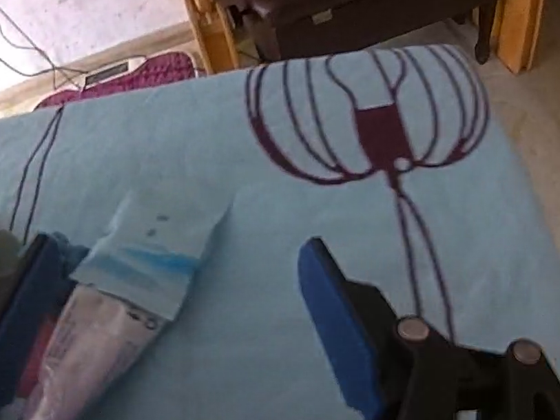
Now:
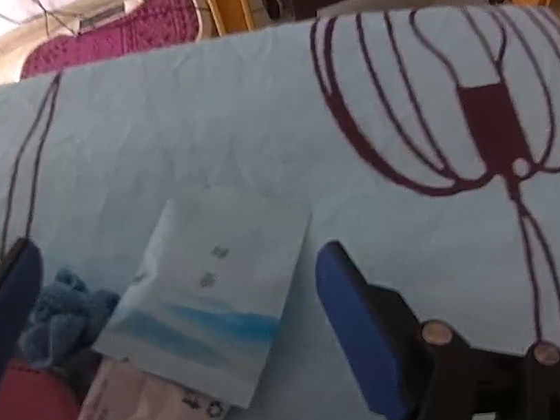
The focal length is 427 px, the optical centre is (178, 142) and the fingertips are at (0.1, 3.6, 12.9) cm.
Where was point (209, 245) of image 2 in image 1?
[156, 213]
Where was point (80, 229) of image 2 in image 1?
[70, 210]
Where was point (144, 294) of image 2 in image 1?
[108, 243]
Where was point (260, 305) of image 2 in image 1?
[186, 249]
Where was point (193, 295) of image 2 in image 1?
[141, 242]
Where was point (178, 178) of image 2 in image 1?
[141, 173]
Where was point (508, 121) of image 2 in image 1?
[395, 131]
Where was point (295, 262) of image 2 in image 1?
[215, 225]
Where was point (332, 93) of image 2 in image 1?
[256, 116]
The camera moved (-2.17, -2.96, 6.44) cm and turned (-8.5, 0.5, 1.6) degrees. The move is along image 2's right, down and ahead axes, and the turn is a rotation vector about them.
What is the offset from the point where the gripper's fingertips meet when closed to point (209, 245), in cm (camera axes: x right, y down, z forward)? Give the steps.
Match in image 1: (156, 213)
Lens distortion: small
With the camera's turn undone = (156, 213) rotated by (8.5, -0.5, -1.6) degrees = (154, 150)
Parallax in y = 150 - 245 = -95 px
Pixels from centre = 150 - 142 = 8 px
Depth = (focal length * move down - pixels from centre * move ahead) / parallax = (427 * (-2.96) - 8 * 6.44) / (-95) = (-1263.92 - 51.52) / (-95) = -1315.44 / (-95) = 13.8 cm
Right of the camera = (x - centre x) * depth / focal length = (209 - 178) * 13.8 / 427 = 1.0 cm
Down from the camera = (y - centre y) * depth / focal length = (245 - 142) * 13.8 / 427 = 3.3 cm
Offset = (right, down, depth) - fingertips = (1.0, 3.3, 13.8) - (0.1, 3.6, 12.9) = (0.9, -0.3, 0.9) cm
Would the fingertips close on that exact spot? maybe
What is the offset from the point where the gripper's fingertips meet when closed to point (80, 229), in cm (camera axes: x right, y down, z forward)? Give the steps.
Match in image 1: (70, 210)
Lens distortion: small
With the camera's turn undone = (70, 210) rotated by (8.5, -0.5, -1.6) degrees = (68, 149)
Parallax in y = 149 - 229 = -80 px
Pixels from centre = 149 - 142 = 7 px
Depth = (focal length * move down - pixels from centre * move ahead) / parallax = (427 * (-2.96) - 7 * 6.44) / (-80) = (-1263.92 - 45.08) / (-80) = -1309 / (-80) = 16.4 cm
Right of the camera: about -3.9 cm
Down from the camera: about 3.5 cm
Offset = (right, down, depth) - fingertips = (-3.9, 3.5, 16.4) - (0.1, 3.6, 12.9) = (-4.0, -0.1, 3.5) cm
Would the fingertips close on that exact spot? no
